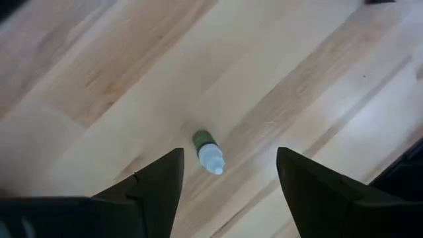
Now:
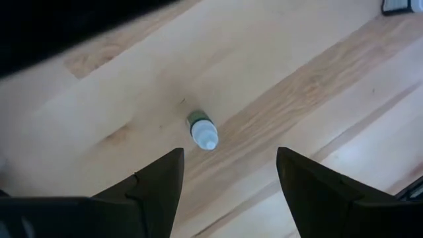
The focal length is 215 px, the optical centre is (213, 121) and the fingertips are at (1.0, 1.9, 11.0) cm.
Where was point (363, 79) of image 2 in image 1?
[353, 67]
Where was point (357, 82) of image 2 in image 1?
[348, 71]
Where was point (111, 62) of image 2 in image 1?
[113, 106]
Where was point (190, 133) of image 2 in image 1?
[197, 155]
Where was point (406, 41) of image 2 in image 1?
[390, 24]
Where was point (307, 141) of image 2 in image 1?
[306, 133]
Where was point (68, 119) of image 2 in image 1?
[84, 165]
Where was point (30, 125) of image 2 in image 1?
[51, 177]
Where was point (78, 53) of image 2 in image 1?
[82, 107]
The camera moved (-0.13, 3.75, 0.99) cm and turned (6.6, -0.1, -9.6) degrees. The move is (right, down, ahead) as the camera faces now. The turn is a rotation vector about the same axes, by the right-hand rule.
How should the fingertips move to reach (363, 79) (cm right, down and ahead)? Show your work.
In image 1: (353, 67)
Lens distortion: small
Corrected for the turn = (353, 67) rotated by (-6.6, 0.1, 9.6) degrees = (356, 116)
Parallax in y = 116 − 79 = 37 px
Pixels from centre = 116 − 121 = -5 px
Depth = (focal length × move down − pixels from centre × move ahead) ÷ parallax = (215 × 3.75 − (-5) × 0.99) ÷ 37 = (806.25 − (-4.95)) ÷ 37 = 811.2 ÷ 37 = 21.9 cm
Right of the camera ≈ 15.6 cm
Down from the camera ≈ -4.4 cm
From the fingertips = (right, down, depth) − fingertips = (15.6, -4.4, 21.9) − (1.0, 1.9, 11.0) = (14.6, -6.3, 10.9) cm
Would closing now pinch that exact spot? no
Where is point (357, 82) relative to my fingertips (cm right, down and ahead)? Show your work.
In image 1: (348, 71)
Lens distortion: small
Corrected for the turn = (348, 71) rotated by (-6.6, 0.1, 9.6) degrees = (351, 119)
Parallax in y = 119 − 82 = 37 px
Pixels from centre = 119 − 121 = -2 px
Depth = (focal length × move down − pixels from centre × move ahead) ÷ parallax = (215 × 3.75 − (-2) × 0.99) ÷ 37 = (806.25 − (-1.98)) ÷ 37 = 808.23 ÷ 37 = 21.8 cm
Right of the camera ≈ 14.9 cm
Down from the camera ≈ -4.0 cm
From the fingertips = (right, down, depth) − fingertips = (14.9, -4.0, 21.8) − (1.0, 1.9, 11.0) = (13.9, -5.9, 10.8) cm
Would closing now pinch that exact spot? no
